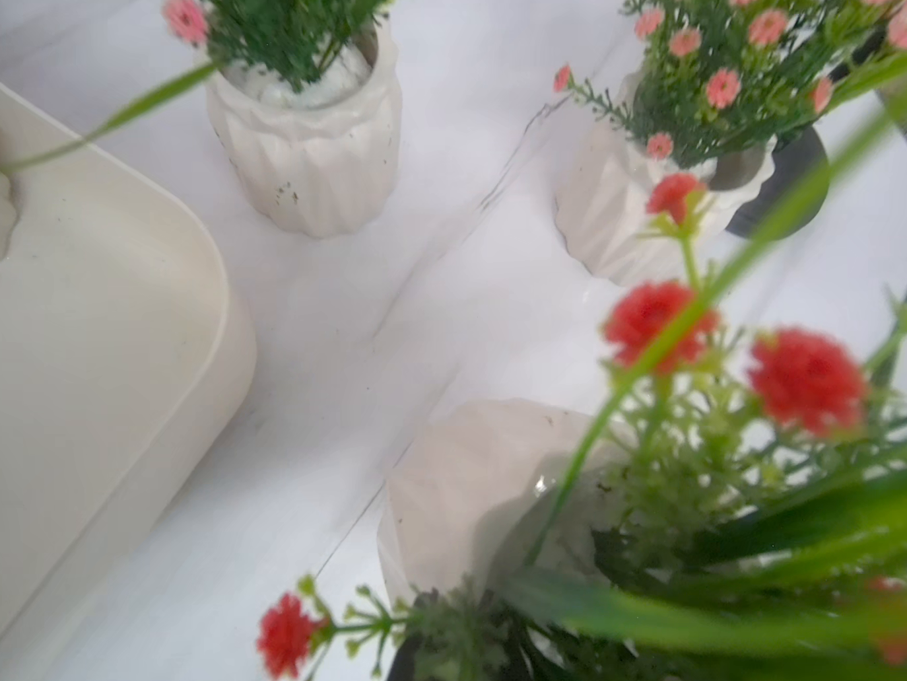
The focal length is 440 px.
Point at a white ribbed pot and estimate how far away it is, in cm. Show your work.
Position in the image: (315, 159)
Edges: (234, 166), (400, 119)
Span in the image = sqrt((400 - 234)**2 + (166 - 119)**2) = 173 px
True span ~ 8.0 cm
Depth = focal length * true span / span in the image = 440 * 8.0 / 173 = 20.3 cm
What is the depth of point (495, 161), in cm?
28.6
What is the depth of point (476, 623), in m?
0.080
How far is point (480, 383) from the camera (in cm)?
25.0
